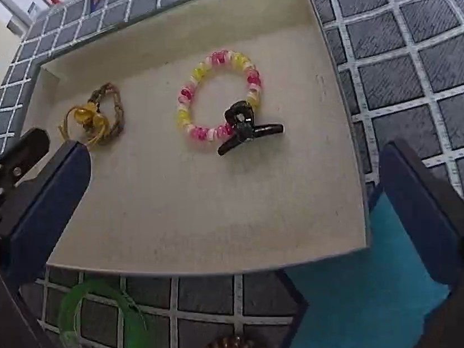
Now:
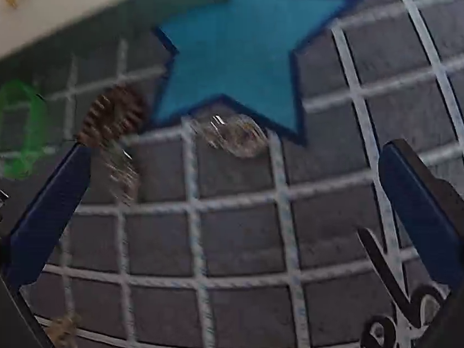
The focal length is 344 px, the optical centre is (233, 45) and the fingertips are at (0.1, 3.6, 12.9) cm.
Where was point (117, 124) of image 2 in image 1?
out of view
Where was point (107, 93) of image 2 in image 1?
[225, 339]
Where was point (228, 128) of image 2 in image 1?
out of view
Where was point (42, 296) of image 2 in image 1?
out of view
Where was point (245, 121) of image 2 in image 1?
out of view
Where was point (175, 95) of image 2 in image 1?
[304, 347]
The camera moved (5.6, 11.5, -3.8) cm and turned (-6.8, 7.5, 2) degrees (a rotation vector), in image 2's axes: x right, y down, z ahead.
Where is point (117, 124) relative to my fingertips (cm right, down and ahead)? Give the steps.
In image 1: out of view, so can't triangulate
Depth ≈ 18.7 cm
Right of the camera ≈ -6.7 cm
Down from the camera ≈ 4.5 cm
From the fingertips = (right, down, depth) − fingertips = (-6.7, 4.5, 18.7) − (0.1, 3.6, 12.9) = (-6.8, 0.9, 5.8) cm
Would closing now pinch that exact spot? no
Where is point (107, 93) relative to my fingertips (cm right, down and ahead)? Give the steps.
In image 1: (225, 339)
Lens distortion: too large to triangulate
Depth ≈ 19.1 cm
Right of the camera ≈ -7.4 cm
Down from the camera ≈ 2.8 cm
From the fingertips = (right, down, depth) − fingertips = (-7.4, 2.8, 19.1) − (0.1, 3.6, 12.9) = (-7.5, -0.8, 6.2) cm
Would closing now pinch that exact spot? no
